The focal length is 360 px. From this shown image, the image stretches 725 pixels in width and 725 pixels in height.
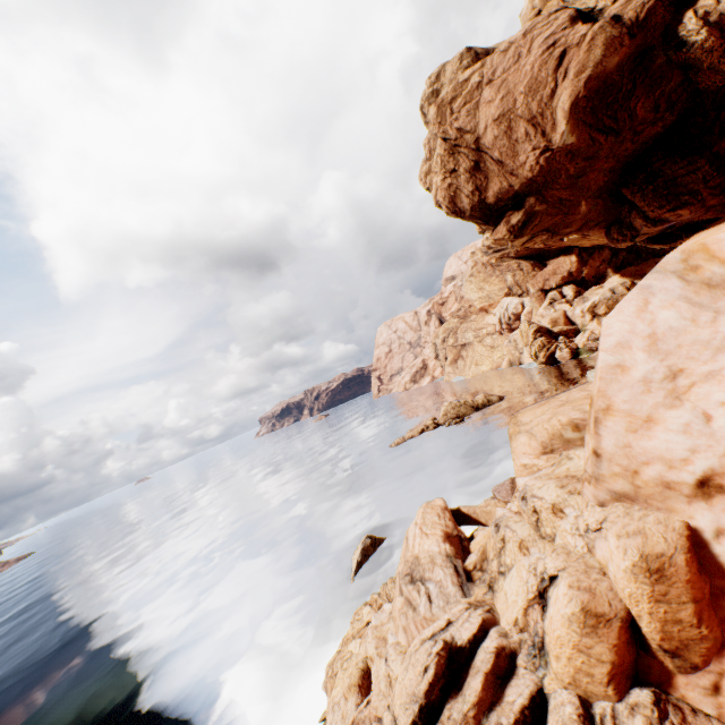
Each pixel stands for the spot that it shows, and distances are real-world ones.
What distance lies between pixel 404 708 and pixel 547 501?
16.8 ft

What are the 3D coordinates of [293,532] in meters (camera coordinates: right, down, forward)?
(-6.40, 15.93, 33.88)

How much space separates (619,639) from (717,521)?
2.50m

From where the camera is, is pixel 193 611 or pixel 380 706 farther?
pixel 193 611

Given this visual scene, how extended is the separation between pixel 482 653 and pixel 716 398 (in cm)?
649

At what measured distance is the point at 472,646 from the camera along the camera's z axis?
775 cm

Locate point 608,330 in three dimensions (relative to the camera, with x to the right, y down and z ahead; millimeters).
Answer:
(4561, -598, 6711)

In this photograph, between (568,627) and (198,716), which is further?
(198,716)

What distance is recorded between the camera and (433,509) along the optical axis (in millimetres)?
12227

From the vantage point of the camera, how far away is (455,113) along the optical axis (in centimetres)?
3291

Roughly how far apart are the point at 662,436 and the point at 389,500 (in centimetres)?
2811

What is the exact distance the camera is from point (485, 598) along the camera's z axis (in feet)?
30.1

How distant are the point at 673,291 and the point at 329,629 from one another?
66.4 ft

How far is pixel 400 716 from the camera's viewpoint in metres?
7.19

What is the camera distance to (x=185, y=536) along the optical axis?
51.0 metres

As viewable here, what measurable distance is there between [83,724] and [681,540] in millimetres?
28995

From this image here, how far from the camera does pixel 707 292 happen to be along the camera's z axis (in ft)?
19.0

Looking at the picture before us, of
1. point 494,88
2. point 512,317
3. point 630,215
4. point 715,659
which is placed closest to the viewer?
point 715,659

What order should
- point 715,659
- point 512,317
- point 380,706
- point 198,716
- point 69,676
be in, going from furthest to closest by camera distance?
point 512,317
point 69,676
point 198,716
point 380,706
point 715,659

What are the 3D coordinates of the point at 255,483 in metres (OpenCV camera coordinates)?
(-20.52, 23.13, 69.50)

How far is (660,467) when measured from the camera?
6.12 metres

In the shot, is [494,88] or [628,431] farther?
[494,88]

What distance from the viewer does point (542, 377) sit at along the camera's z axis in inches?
2106
